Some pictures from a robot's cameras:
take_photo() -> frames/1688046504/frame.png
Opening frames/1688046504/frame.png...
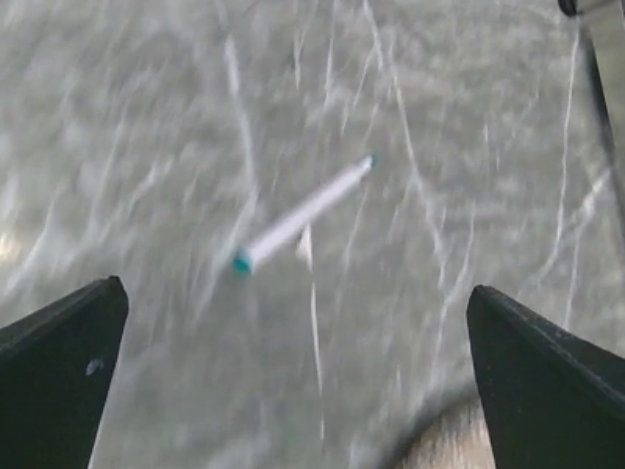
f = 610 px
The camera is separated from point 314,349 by 14.0 inches.
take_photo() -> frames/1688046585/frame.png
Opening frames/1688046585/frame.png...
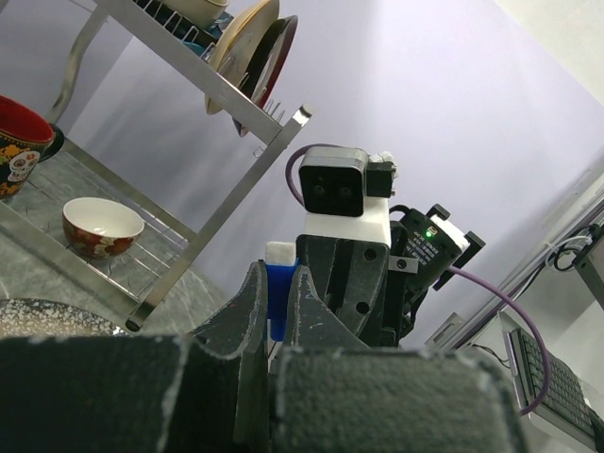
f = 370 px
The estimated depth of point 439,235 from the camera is 11.2 inches.
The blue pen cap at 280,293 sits 4.3 inches from the camera.
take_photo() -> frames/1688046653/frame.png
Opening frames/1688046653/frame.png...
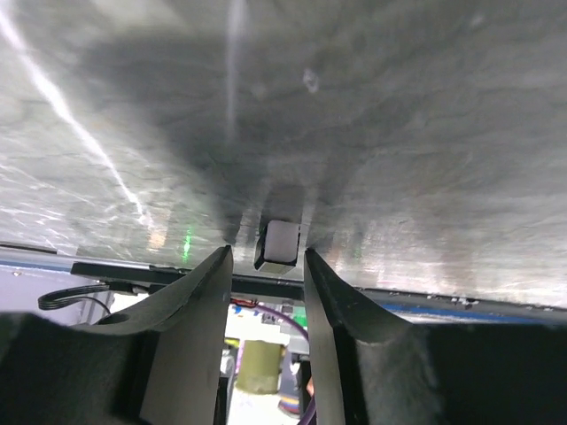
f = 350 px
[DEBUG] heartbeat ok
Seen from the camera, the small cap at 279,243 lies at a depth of 4.3 inches.
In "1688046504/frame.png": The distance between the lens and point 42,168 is 11.9 inches.
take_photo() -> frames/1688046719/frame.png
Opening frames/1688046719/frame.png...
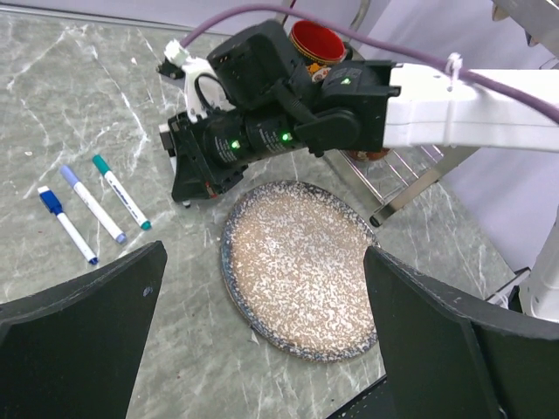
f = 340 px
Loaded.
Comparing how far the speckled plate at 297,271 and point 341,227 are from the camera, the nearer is the speckled plate at 297,271.
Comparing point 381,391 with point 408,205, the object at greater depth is point 408,205.
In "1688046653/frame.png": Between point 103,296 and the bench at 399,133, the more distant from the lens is point 103,296.
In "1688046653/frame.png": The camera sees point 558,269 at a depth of 5.0 inches.
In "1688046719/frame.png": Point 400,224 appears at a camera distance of 25.3 inches.
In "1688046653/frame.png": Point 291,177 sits 3.1 inches from the camera.
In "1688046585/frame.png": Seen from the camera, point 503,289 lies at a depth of 31.0 inches.
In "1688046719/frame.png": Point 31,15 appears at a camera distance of 21.2 inches.
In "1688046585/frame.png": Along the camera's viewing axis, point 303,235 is 9.4 inches out.
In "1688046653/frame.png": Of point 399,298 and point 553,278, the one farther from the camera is point 399,298.
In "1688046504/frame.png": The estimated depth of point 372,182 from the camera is 14.9 inches.
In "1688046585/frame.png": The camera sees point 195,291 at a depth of 29.9 inches.
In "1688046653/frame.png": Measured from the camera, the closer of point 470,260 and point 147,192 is point 147,192.
